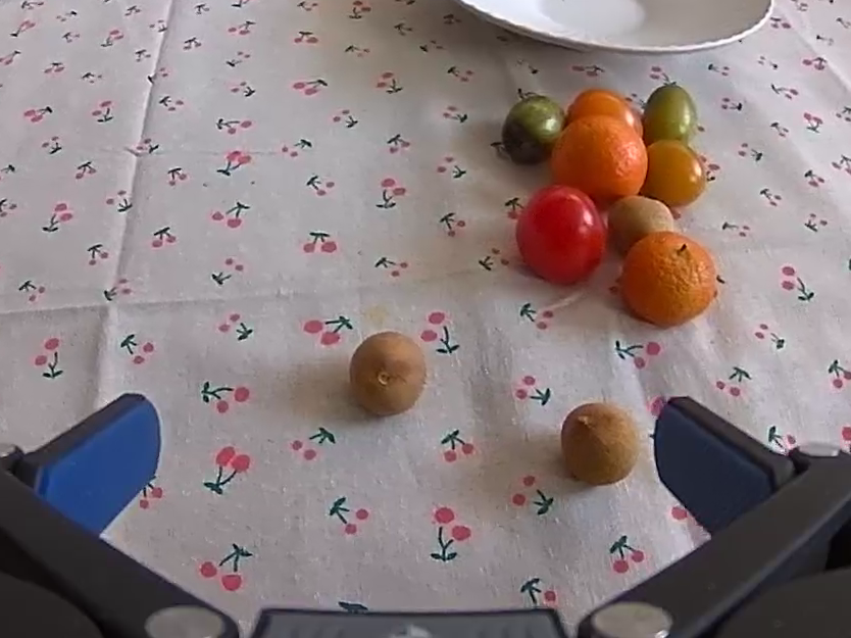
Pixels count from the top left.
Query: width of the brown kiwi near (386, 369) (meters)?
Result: Best guess: 0.025 meters.
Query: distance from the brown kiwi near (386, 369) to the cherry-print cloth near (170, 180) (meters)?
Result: I get 0.157 meters.
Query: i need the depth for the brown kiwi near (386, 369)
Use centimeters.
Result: It's about 25.1 centimeters away.
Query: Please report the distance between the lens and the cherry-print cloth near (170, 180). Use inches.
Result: That's 13.6 inches.
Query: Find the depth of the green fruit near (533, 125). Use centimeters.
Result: It's 33.7 centimeters away.
